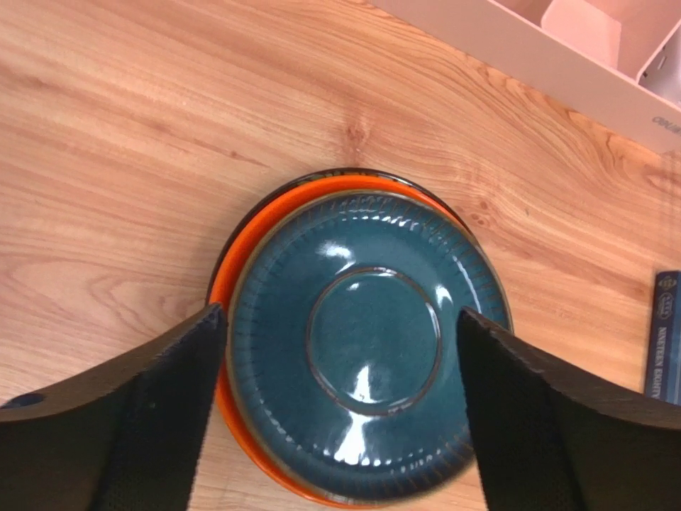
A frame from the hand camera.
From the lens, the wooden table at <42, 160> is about 8.1 inches away.
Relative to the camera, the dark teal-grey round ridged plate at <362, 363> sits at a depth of 7.9 inches.
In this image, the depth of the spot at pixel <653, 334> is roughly 12.5 inches.
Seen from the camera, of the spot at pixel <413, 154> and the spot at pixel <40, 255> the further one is the spot at pixel <413, 154>.
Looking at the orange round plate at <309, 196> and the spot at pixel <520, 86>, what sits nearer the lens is the orange round plate at <309, 196>.
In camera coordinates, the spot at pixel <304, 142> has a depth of 10.0 inches.
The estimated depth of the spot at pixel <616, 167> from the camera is 13.3 inches.
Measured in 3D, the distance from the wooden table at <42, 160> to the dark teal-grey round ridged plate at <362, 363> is 6.7 inches.
